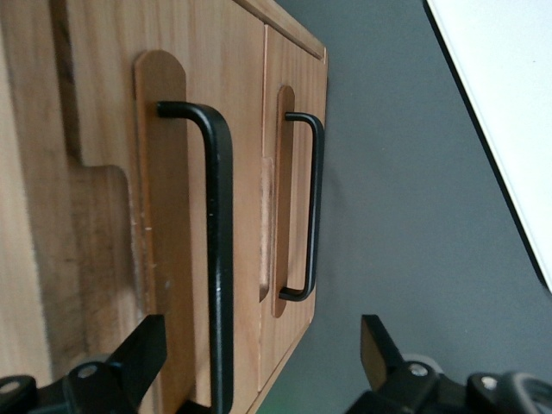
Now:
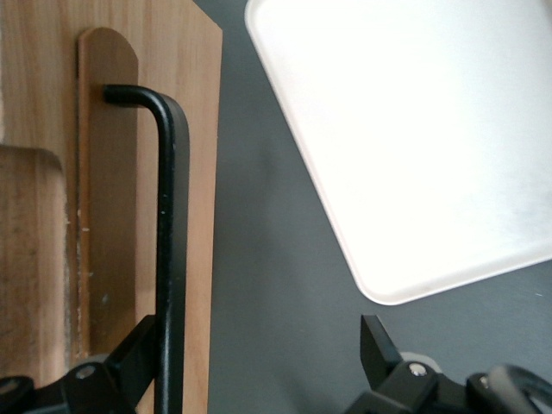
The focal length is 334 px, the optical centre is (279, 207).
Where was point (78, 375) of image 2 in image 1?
on the gripper
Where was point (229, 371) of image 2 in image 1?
hidden
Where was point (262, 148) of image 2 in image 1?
[433, 133]
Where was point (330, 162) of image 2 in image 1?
[522, 148]
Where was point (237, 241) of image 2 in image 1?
[395, 235]
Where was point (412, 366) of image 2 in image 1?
on the gripper
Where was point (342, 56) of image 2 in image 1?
out of view
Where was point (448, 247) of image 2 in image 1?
out of view
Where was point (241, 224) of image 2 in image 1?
[402, 216]
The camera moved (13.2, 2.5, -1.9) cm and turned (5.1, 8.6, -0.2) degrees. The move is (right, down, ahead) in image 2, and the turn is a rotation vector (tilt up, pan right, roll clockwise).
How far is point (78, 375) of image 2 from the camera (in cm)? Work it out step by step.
Match in image 1: it moves with the camera, so can't triangulate
Estimated depth: about 9.6 cm
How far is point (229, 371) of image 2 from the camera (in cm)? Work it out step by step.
Match in image 1: hidden, so can't triangulate
Estimated depth: about 45.0 cm
